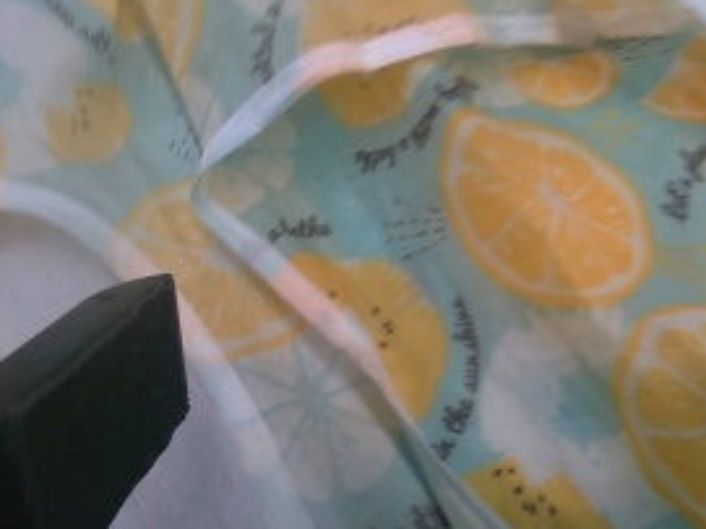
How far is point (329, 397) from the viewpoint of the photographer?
0.419 feet

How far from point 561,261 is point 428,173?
0.040 metres

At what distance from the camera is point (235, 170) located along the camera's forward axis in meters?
0.153

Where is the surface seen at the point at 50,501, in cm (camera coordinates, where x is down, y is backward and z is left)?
(2.6, -6.4, 3.2)

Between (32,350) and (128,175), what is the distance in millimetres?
94

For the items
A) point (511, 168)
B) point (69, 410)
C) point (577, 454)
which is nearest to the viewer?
point (69, 410)

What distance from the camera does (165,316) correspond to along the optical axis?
3.51 inches

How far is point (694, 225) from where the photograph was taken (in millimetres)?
123

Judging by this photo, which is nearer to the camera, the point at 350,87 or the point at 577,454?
the point at 577,454

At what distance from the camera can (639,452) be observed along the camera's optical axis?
4.36 inches

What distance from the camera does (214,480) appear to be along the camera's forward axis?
0.126 m

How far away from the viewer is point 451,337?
0.128 m

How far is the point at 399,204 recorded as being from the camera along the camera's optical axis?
14.3cm

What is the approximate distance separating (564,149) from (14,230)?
0.476ft

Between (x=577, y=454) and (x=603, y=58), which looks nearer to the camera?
(x=577, y=454)

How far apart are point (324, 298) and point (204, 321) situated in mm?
30

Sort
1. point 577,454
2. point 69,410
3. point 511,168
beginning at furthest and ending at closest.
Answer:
1. point 511,168
2. point 577,454
3. point 69,410

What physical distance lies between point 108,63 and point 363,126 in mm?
69

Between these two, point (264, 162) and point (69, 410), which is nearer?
point (69, 410)

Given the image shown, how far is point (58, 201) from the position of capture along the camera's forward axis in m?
0.153

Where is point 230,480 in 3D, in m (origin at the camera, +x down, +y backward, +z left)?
(0.047, -0.125, 0.026)

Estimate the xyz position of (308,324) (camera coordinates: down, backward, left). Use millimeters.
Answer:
(14, -136, 10)

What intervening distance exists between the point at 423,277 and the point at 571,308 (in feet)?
0.114
